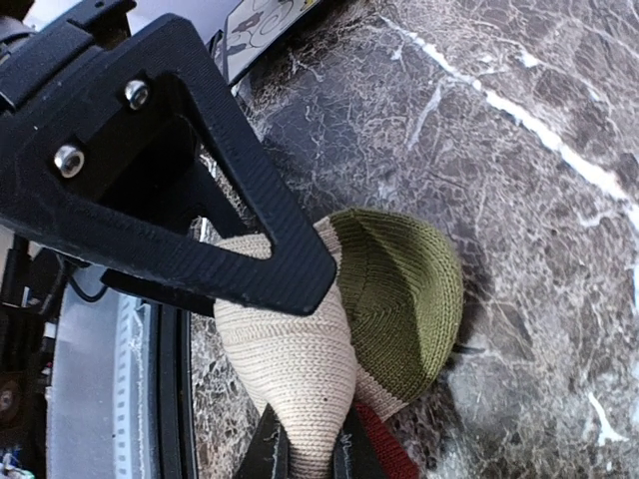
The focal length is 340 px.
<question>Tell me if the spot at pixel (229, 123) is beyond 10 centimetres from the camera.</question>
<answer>No</answer>
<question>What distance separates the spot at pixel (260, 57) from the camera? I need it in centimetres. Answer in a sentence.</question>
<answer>The camera is 23.4 centimetres from the spot at pixel (260, 57).</answer>
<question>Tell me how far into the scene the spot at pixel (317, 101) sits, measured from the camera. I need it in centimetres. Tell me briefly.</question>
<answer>18.7 centimetres, roughly.</answer>
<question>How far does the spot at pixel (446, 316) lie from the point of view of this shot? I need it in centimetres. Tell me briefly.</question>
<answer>Depth: 9.2 centimetres.</answer>
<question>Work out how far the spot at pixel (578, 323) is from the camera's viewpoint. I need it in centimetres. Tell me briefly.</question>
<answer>7.1 centimetres.</answer>
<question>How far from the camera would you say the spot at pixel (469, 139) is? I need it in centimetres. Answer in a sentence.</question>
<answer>The camera is 11.4 centimetres from the spot at pixel (469, 139).</answer>
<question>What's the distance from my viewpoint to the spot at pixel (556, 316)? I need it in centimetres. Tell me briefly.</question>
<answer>Close to 7.6 centimetres.</answer>
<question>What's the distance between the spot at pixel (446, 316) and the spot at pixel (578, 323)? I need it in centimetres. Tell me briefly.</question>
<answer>Approximately 3.9 centimetres.</answer>
